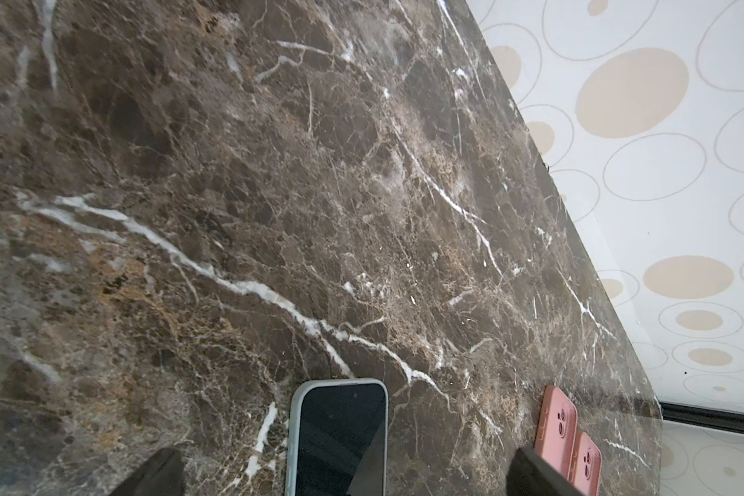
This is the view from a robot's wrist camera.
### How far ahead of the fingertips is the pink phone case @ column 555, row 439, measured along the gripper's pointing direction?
22.0 cm.

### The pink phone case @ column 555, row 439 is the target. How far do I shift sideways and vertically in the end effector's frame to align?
26.8 cm to the right, 26.1 cm down.

